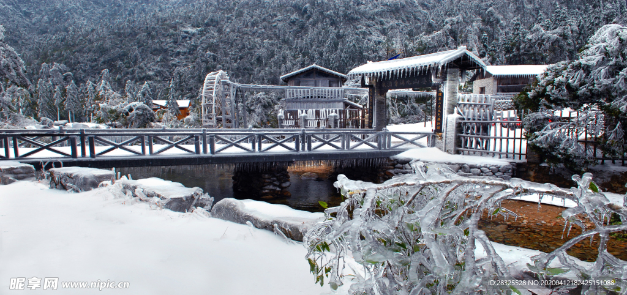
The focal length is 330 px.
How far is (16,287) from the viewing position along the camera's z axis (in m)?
2.21

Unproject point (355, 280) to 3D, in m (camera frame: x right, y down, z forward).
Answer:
(0.32, 1.03, 2.58)

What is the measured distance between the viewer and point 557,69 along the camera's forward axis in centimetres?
823

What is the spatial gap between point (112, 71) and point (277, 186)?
61751 millimetres

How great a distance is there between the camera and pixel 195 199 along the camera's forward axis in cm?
450

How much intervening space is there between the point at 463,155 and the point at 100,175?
9.49m

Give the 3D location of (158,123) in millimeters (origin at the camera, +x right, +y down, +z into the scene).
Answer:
(-11123, -1740, 24016)

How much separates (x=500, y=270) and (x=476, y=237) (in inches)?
8.3

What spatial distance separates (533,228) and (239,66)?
52.2m

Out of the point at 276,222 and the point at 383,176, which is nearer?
the point at 276,222

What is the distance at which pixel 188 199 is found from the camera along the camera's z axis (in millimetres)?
4414

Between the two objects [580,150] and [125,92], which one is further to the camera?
[125,92]

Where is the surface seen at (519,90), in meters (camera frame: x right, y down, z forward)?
(15.95, -4.43, 25.84)

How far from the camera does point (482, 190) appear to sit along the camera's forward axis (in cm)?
194

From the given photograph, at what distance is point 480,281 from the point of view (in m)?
1.68

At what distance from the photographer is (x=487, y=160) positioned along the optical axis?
30.6 ft

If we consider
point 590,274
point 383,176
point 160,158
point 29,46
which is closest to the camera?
point 590,274

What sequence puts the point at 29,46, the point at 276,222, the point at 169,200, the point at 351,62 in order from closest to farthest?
the point at 276,222
the point at 169,200
the point at 351,62
the point at 29,46

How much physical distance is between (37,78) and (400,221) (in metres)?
73.5

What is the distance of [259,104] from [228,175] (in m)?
23.5

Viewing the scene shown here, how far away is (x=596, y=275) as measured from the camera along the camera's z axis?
5.23 feet

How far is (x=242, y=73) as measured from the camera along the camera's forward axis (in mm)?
53312

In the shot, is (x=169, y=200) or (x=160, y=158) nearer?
(x=169, y=200)
